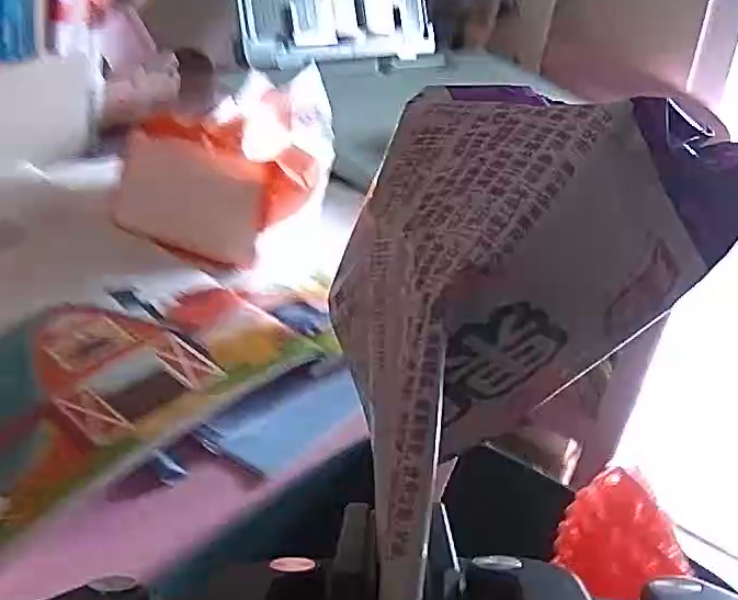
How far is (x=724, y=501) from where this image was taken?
1763mm

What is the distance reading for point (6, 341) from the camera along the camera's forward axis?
358mm

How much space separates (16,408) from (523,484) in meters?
0.233

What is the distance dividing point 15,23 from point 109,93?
13.6 cm

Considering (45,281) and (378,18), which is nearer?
(45,281)

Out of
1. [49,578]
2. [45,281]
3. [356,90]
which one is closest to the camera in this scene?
[49,578]

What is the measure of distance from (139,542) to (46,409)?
70 mm

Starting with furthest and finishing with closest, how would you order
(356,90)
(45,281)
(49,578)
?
(356,90), (45,281), (49,578)

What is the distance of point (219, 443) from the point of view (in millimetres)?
347

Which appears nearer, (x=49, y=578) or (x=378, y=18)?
(x=49, y=578)

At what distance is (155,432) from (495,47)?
1.035 meters

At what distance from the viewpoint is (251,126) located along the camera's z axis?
0.454 m

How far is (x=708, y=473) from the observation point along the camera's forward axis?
184.4 centimetres

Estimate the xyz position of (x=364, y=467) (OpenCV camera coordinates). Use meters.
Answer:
(-0.002, 0.078, 0.379)

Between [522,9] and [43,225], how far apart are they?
93.6 centimetres

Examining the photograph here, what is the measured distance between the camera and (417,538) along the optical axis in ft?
0.307

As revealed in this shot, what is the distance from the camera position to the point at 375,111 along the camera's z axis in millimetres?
707

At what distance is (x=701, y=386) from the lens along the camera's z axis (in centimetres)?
216.8

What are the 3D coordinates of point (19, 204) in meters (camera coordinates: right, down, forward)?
(-0.209, -0.058, 0.464)

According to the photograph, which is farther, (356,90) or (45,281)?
(356,90)

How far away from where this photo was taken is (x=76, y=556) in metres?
0.286

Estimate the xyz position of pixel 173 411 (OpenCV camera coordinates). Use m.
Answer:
(-0.079, 0.045, 0.327)

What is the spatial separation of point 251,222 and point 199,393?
128 mm
